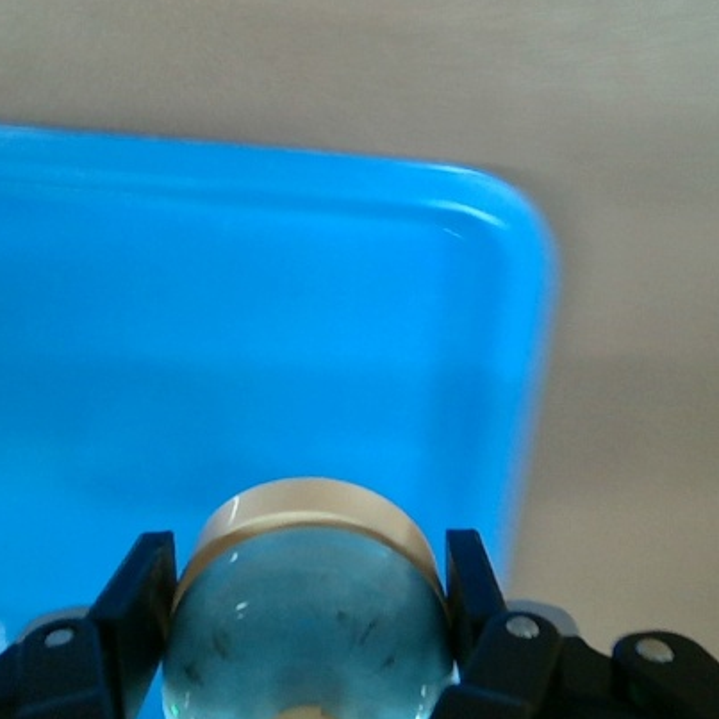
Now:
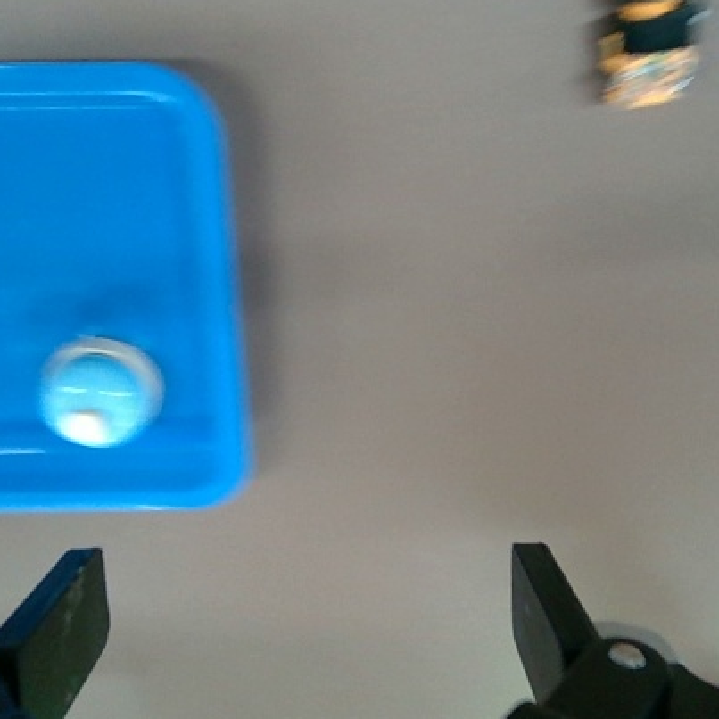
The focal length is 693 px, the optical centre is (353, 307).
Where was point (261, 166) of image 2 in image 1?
[557, 316]
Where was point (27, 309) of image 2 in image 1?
[190, 478]
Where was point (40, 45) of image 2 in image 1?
[296, 129]
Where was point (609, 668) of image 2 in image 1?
on the gripper
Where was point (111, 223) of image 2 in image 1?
[337, 374]
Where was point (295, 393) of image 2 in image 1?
hidden
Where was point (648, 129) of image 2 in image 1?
out of view
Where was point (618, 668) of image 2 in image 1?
on the gripper
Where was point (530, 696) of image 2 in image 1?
on the gripper
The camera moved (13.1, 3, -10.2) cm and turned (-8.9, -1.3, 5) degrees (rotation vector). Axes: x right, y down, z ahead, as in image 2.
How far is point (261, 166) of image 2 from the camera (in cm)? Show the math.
Match in image 1: (557, 316)
Lens distortion: small
Without the rotation = (557, 316) rotated by (8.9, 1.3, -5) degrees = (572, 189)
Disparity in x = 572 - 261 = 311 px
Pixels from centre = 572 - 353 = 219 px
Depth = (focal length * move right - pixels from centre * move ahead) / disparity = (693 * 13.1 - 219 * (-10.2)) / 311 = (9078.3 - (-2233.8)) / 311 = 11312.1 / 311 = 36.4 cm
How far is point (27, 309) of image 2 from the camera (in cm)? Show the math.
Match in image 1: (190, 478)
Lens distortion: small
Without the rotation = (190, 478) rotated by (8.9, 1.3, -5) degrees = (221, 379)
Disparity in x = 221 - 27 = 194 px
Pixels from centre = 221 - 353 = -132 px
Depth = (focal length * move right - pixels from centre * move ahead) / disparity = (693 * 13.1 - (-132) * (-10.2)) / 194 = (9078.3 - 1346.4) / 194 = 7731.9 / 194 = 39.9 cm
